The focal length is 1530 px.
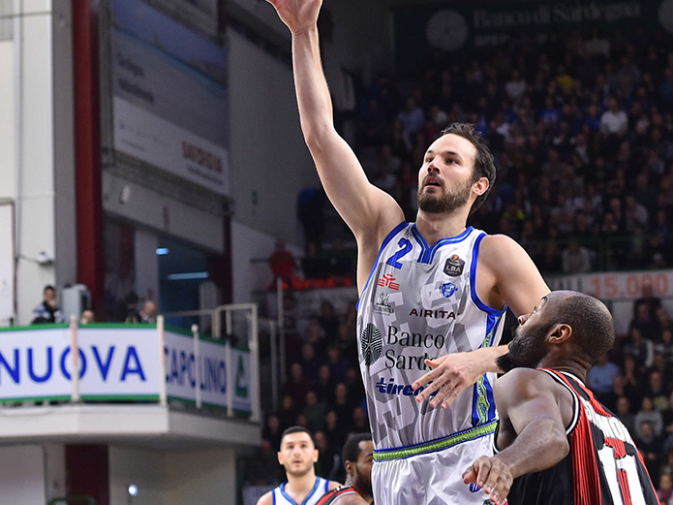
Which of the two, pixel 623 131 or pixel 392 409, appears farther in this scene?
pixel 623 131

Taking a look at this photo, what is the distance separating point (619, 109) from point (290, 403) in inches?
367

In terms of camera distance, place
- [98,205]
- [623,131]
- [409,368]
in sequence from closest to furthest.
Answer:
[409,368]
[98,205]
[623,131]

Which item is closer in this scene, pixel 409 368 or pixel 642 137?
pixel 409 368

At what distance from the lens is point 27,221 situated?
79.2ft

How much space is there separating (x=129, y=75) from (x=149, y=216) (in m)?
2.40

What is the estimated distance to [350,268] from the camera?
27.4 m

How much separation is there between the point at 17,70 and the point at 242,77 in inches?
247

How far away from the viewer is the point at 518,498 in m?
4.70

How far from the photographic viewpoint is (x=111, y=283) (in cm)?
2485

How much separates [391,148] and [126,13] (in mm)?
6999

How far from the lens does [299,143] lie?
1256 inches

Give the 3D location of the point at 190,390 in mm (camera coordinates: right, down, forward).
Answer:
(-2240, 2112, 23665)

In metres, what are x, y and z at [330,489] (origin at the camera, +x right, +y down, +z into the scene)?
(-0.03, 1.29, 8.35)

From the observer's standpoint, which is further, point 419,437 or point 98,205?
point 98,205

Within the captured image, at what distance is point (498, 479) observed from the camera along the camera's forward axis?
416cm

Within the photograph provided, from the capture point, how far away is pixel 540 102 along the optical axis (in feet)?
101

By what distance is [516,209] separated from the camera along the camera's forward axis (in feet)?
92.3

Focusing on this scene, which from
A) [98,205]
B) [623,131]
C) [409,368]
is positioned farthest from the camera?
[623,131]

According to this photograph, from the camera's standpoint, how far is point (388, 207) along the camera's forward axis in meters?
6.15

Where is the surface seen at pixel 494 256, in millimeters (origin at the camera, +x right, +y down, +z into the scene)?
(616, 15, 5962)

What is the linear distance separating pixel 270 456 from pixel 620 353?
6.04m

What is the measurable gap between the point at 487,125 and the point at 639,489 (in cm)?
2620
